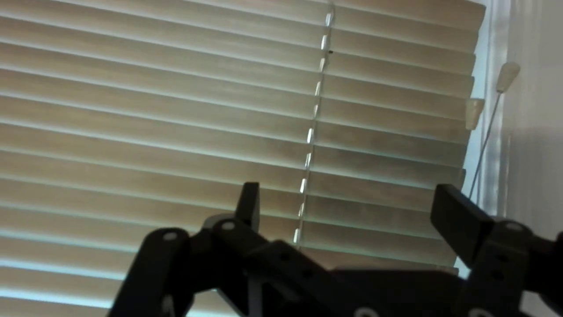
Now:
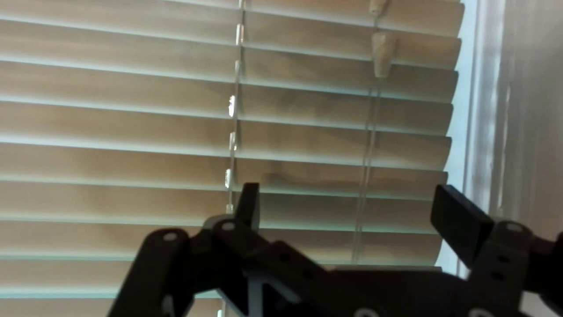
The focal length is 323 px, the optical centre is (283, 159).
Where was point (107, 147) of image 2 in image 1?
[225, 157]
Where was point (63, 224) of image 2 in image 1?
[190, 207]
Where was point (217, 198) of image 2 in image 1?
[295, 199]
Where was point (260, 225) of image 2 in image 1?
[323, 222]
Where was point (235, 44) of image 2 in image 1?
[315, 95]
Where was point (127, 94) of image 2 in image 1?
[242, 123]
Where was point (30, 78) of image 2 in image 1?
[183, 108]
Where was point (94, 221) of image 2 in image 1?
[210, 207]
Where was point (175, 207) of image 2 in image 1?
[265, 203]
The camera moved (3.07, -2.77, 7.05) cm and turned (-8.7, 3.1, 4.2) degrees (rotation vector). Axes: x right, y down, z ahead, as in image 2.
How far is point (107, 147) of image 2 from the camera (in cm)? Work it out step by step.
Match in image 1: (225, 157)
Lens distortion: small
With the camera's turn undone = (225, 157) rotated by (8.7, -3.1, -4.2) degrees = (204, 112)
Disparity in x = 204 - 107 = 97 px
Pixels from centre = 204 - 283 = -79 px
Depth = (focal length * move right - pixels from centre * move ahead) / disparity = (323 * 3.07 - (-79) * 7.05) / 97 = (991.61 - (-556.95)) / 97 = 1548.56 / 97 = 16.0 cm
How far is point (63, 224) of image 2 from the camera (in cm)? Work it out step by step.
Match in image 1: (190, 207)
Lens distortion: small
With the camera's turn undone = (190, 207) rotated by (8.7, -3.1, -4.2) degrees = (174, 165)
Disparity in x = 174 - 63 = 111 px
Pixels from centre = 174 - 283 = -109 px
Depth = (focal length * move right - pixels from centre * move ahead) / disparity = (323 * 3.07 - (-109) * 7.05) / 111 = (991.61 - (-768.45)) / 111 = 1760.06 / 111 = 15.9 cm
